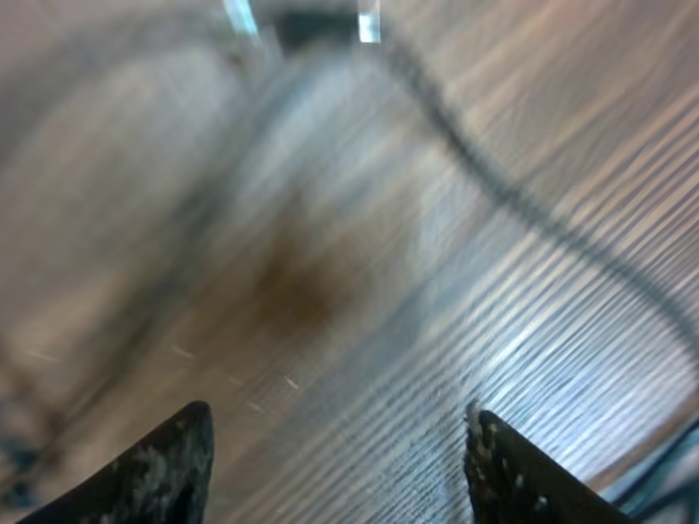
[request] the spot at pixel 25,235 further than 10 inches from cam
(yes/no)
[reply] no
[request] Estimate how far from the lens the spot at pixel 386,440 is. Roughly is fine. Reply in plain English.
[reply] Estimated at 6 inches.
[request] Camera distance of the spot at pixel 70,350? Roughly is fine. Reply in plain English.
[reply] It's about 5 inches away.
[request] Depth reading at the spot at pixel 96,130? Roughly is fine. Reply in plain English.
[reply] The depth is 5 inches.
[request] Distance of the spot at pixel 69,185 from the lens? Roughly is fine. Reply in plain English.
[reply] It's about 5 inches away.
